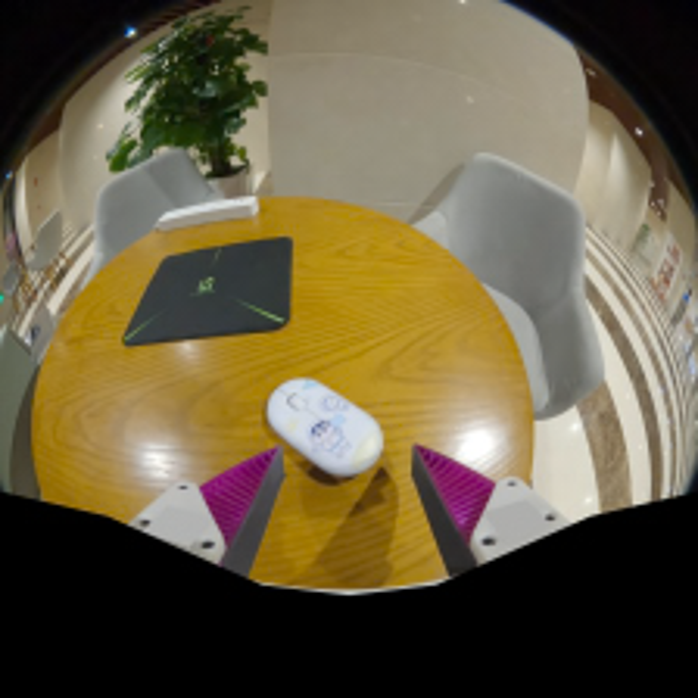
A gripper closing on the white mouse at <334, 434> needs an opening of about 5.4 centimeters.
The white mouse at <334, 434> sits 20.6 centimeters from the camera.
